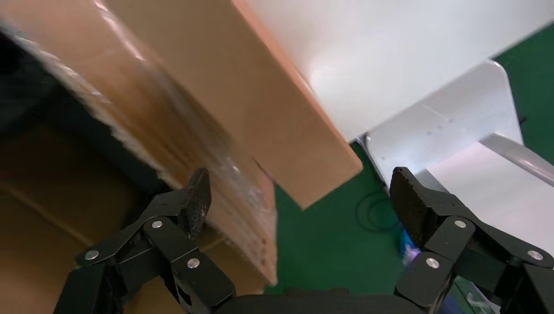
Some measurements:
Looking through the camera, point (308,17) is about 37 centimeters away.
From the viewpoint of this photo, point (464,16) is 38 centimeters away.
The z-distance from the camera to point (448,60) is 41 centimeters.
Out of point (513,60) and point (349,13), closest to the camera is point (349,13).
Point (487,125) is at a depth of 87 centimeters.
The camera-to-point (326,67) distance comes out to 41 centimeters.
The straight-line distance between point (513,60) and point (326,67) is 74 centimeters.
